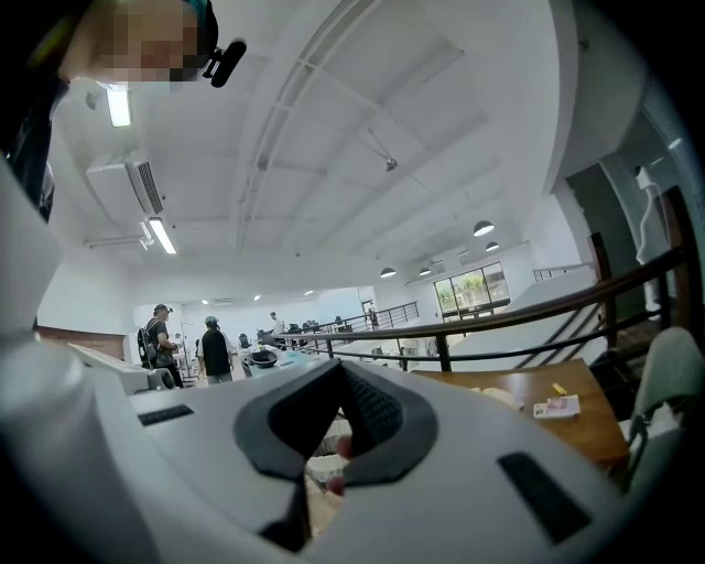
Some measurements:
When you look at this picture and think about how far things are from the camera, which would you say is nearer, point (x=317, y=201) or point (x=366, y=131)?
(A) point (x=317, y=201)
(B) point (x=366, y=131)
Answer:
B
I'd like the distance from the camera to point (x=399, y=153).
(A) 1.16 meters
(B) 2.53 meters
Answer:
B
At what distance from the camera does point (x=416, y=194) appear?
(A) 3.69 meters
(B) 6.34 meters
Answer:
A
Could you estimate how far point (x=260, y=243) is from the camera?
(A) 1.31 meters
(B) 7.77 meters
(C) 2.38 meters
(D) 4.30 meters
Answer:
D
How far does the camera sit from point (x=378, y=169)?
(A) 1.97 meters
(B) 2.86 meters
Answer:
B
What is the distance between the camera and point (x=347, y=164)?
(A) 4.95 meters
(B) 9.47 meters
(C) 18.09 meters
(D) 2.59 meters
Answer:
D
